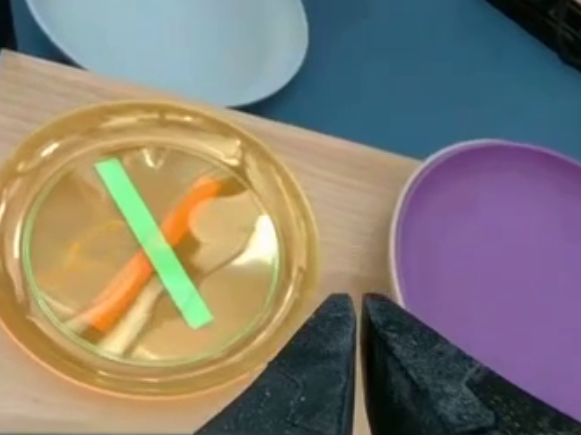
(1) depth from camera for the orange plate near (151, 265)
1) 20 cm
2) 55 cm
3) 39 cm
4) 28 cm
Solution: 4) 28 cm
(2) Tell me the distance from the camera to the surface at (204, 207).
1) 16 cm
2) 58 cm
3) 30 cm
Solution: 3) 30 cm
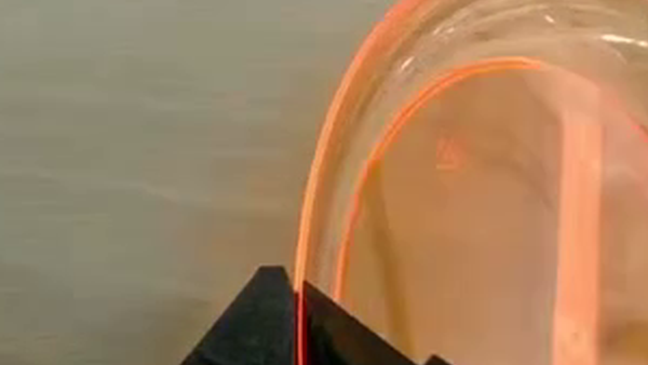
(3) depth from camera for the surface at (504, 16)
1) 30 cm
2) 16 cm
Solution: 2) 16 cm
(4) Tell me the distance from the camera to the surface at (340, 232).
1) 21 cm
2) 14 cm
Solution: 2) 14 cm
